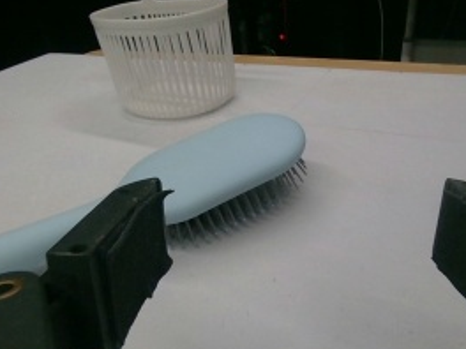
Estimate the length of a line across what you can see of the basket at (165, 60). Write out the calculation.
Physical size ≈ 12.2 cm
Opposite edges: (104, 56), (230, 41)
Size in the image = √((230 - 104)² + (56 - 41)²) = 127 px
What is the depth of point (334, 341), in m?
0.17
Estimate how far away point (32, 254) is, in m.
0.20
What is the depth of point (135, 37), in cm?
32.3
